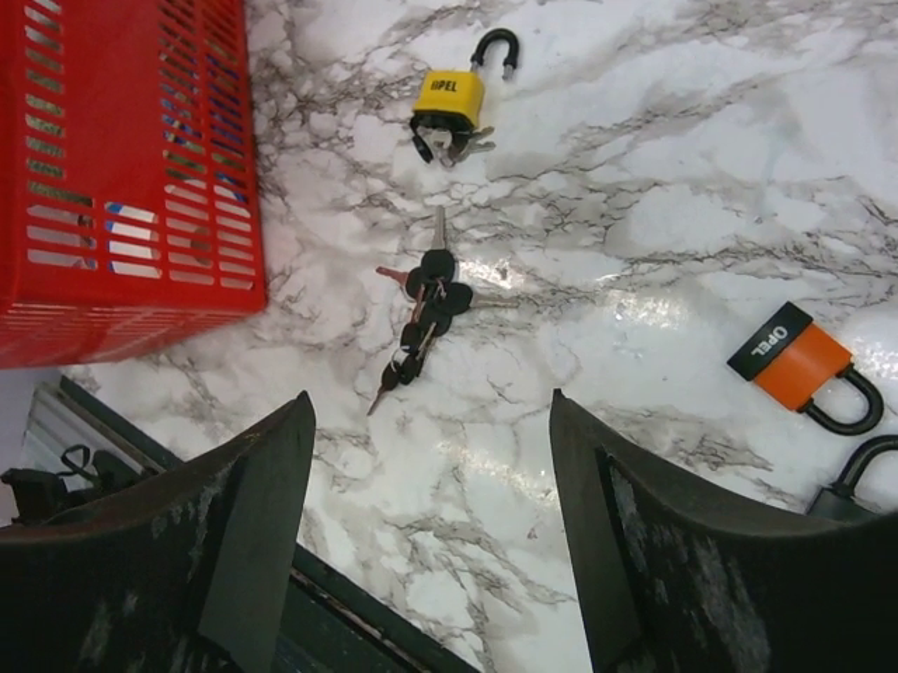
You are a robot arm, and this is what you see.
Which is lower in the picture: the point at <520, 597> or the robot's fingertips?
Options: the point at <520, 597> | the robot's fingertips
the point at <520, 597>
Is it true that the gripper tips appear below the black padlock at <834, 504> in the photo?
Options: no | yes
no
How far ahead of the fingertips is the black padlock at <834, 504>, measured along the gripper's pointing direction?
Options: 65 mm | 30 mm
30 mm
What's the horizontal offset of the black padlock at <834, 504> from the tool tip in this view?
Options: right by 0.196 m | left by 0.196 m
right by 0.196 m
